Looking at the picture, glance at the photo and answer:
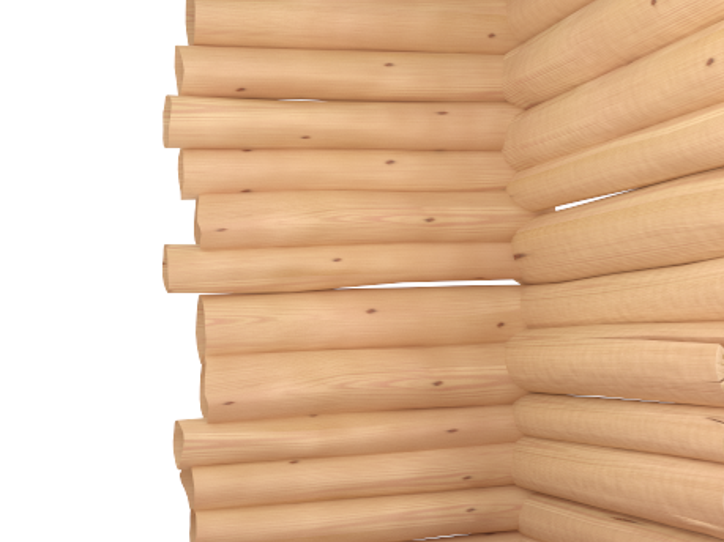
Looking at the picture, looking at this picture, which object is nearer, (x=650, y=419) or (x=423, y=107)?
(x=650, y=419)

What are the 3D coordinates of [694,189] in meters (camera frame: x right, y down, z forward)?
(1.79, -0.44, 7.42)

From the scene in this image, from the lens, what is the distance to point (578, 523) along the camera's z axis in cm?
890

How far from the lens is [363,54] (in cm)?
979

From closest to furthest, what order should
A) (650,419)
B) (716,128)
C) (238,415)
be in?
(716,128) < (650,419) < (238,415)

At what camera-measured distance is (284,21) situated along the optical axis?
378 inches

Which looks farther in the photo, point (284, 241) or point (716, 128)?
point (284, 241)

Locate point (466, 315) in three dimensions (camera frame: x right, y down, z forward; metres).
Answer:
(0.74, 0.32, 9.91)

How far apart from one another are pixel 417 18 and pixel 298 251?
1.83 metres

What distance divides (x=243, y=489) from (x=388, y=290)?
1.71 m

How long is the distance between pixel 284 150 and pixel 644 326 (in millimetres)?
2965

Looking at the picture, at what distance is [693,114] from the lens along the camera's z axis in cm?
736

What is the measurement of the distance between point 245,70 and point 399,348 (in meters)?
2.18

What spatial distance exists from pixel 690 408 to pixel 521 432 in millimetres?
2539

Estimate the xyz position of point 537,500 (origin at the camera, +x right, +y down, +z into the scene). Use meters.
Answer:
(1.23, 1.62, 9.76)

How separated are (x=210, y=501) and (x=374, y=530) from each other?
1.14 m

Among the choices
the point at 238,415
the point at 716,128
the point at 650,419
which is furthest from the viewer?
the point at 238,415

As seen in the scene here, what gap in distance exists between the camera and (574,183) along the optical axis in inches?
350

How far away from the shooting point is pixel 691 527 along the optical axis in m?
7.42

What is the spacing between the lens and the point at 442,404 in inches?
388

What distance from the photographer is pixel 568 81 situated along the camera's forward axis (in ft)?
29.7

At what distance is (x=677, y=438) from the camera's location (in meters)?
7.46
